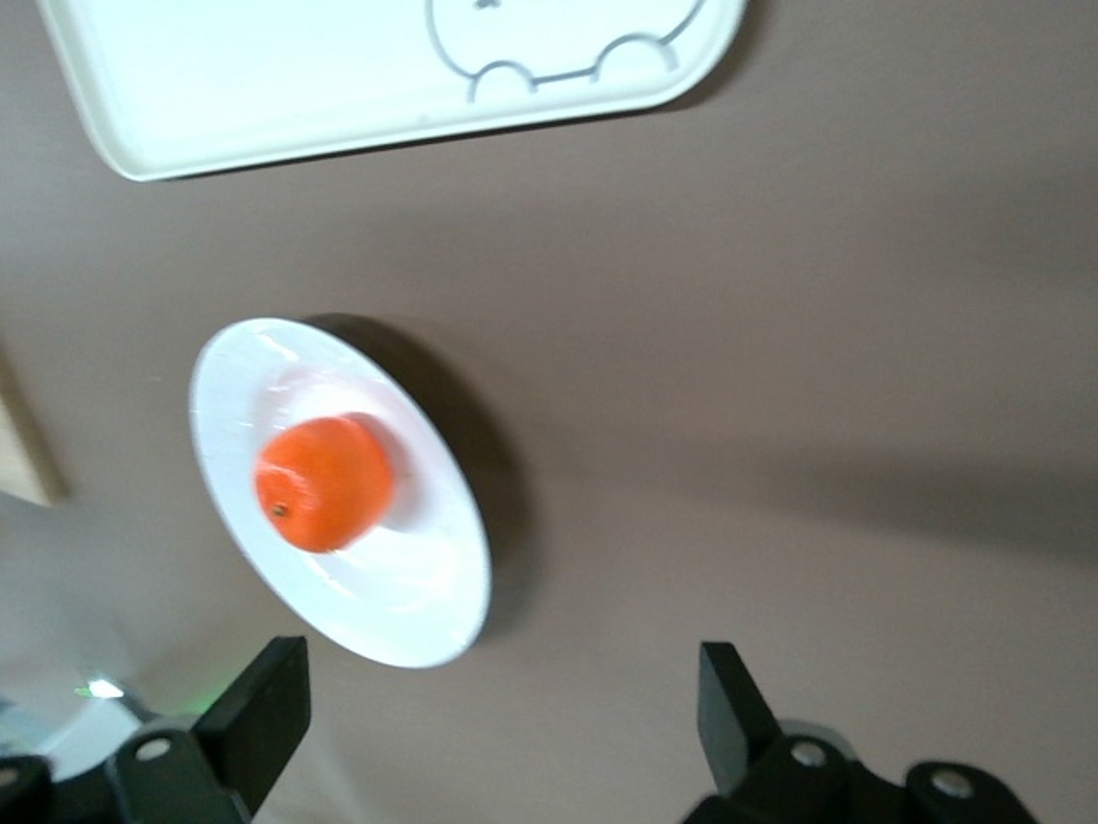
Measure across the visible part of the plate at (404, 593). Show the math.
Physical size ≈ 22.2 cm
Edges: (213, 340), (468, 646)
Size in pixels = √((468 - 213)² + (646 - 340)²) = 398 px
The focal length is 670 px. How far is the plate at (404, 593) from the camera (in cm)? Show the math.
Depth = focal length × physical size / size in pixels = 670 × 22.2 / 398 = 37.4 cm
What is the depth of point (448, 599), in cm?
37.5
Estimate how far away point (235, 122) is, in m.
0.34
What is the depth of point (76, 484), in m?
0.65
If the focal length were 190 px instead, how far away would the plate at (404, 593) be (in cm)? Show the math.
Depth = focal length × physical size / size in pixels = 190 × 22.2 / 398 = 10.6 cm
